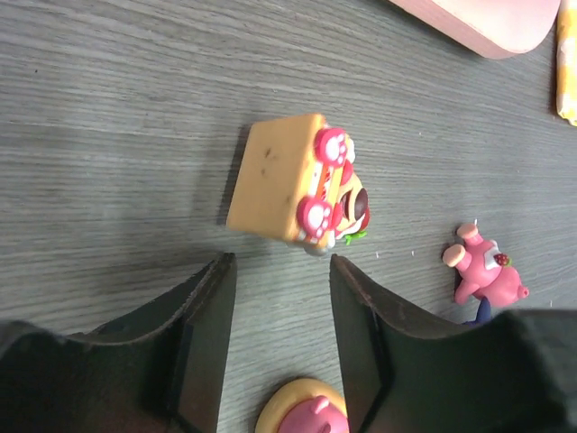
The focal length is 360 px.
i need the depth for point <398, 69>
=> 214 millimetres
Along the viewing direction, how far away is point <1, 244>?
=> 112 millimetres
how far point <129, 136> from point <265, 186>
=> 54 millimetres
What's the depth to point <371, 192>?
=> 208 millimetres
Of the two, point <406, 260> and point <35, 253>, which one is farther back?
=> point <406, 260>
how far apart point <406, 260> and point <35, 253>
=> 197 millimetres
